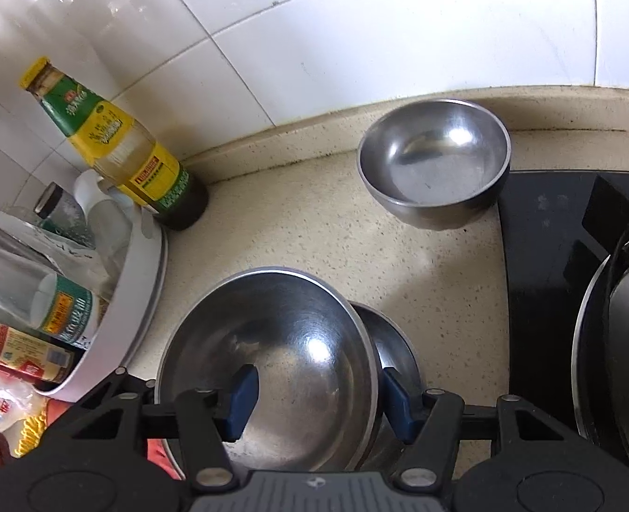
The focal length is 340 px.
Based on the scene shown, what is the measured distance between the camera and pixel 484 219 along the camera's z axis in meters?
0.233

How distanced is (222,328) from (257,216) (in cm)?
20.1

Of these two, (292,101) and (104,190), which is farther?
(104,190)

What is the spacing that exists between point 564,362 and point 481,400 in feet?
0.186

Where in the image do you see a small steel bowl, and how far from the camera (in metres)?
(435, 164), 0.242 metres

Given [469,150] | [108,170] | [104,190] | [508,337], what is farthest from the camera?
[104,190]

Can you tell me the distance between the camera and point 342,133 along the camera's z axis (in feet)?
1.053

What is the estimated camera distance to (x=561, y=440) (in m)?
0.057

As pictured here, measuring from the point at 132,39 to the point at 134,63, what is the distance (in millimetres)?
31

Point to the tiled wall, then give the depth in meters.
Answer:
(360, 38), 0.244 meters

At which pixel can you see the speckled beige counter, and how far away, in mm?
(304, 230), 311 mm

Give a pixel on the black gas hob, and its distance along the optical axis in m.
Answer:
[594,258], 0.176 m

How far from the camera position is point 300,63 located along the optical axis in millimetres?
275

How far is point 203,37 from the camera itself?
0.843 ft

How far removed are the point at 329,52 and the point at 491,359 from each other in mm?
263

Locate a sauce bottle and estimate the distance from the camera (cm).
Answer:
[117,145], 29.2 cm

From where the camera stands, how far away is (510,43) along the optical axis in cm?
20.9

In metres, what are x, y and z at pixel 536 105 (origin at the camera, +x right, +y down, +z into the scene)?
(0.189, -0.135, 0.236)

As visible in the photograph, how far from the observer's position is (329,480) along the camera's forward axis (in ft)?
0.175

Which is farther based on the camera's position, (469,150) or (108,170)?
(108,170)

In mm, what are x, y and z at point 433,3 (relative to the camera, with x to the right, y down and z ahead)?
(88, -194, 202)

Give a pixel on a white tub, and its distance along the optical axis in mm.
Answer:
(140, 305), 326 mm

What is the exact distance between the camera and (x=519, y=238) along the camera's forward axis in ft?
0.690
